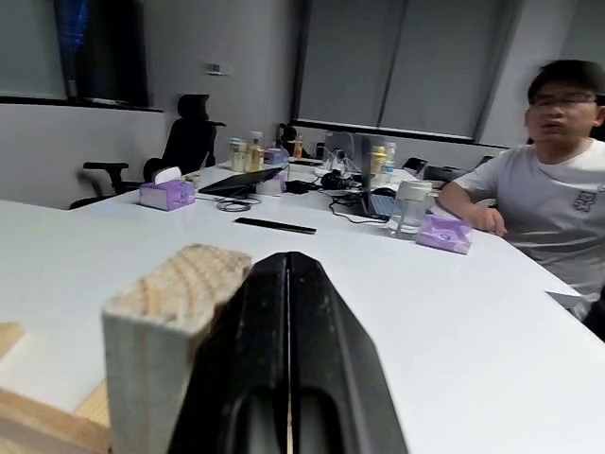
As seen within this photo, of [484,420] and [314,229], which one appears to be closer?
[484,420]

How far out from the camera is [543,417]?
0.30 m

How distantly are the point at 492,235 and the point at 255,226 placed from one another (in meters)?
0.71

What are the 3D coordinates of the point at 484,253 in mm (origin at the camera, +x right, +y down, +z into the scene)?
(475, 26, 725)

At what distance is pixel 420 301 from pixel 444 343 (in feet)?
0.34

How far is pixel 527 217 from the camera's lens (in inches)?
38.14

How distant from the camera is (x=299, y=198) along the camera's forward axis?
1.04 m

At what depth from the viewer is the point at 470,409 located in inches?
12.12

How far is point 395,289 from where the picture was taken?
20.40 inches

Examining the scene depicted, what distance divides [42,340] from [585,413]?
621 millimetres

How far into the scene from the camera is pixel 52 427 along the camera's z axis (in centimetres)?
22.4

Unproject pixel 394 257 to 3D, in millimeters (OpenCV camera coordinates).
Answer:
(222, 32, 646)

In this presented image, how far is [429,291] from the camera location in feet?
1.73

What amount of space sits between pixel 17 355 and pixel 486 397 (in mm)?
518

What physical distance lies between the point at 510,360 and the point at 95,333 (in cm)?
53.2

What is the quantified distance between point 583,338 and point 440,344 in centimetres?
25.0

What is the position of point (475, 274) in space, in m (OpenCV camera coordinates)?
(0.381, 0.066, 0.610)

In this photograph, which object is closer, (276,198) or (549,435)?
(549,435)

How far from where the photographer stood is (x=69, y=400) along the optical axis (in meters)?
0.27

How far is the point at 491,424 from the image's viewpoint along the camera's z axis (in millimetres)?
294

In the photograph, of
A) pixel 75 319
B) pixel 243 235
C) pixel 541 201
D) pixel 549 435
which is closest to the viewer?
pixel 549 435

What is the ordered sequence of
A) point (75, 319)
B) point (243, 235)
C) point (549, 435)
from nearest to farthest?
point (549, 435)
point (75, 319)
point (243, 235)

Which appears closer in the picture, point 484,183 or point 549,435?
point 549,435
